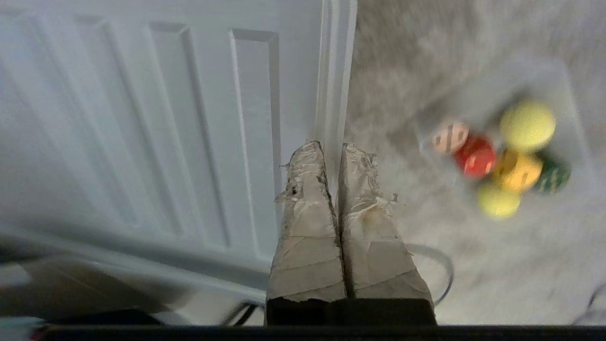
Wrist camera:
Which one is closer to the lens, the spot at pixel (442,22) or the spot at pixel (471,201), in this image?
the spot at pixel (442,22)
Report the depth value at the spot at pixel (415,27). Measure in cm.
37.9 cm
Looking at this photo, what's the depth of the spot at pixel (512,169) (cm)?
46.2 cm
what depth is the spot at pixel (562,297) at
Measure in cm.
80.1 cm
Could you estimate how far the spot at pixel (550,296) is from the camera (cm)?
79.7 cm
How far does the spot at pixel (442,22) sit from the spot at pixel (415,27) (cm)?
3.4 cm
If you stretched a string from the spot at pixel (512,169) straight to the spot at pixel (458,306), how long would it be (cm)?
52.2 cm
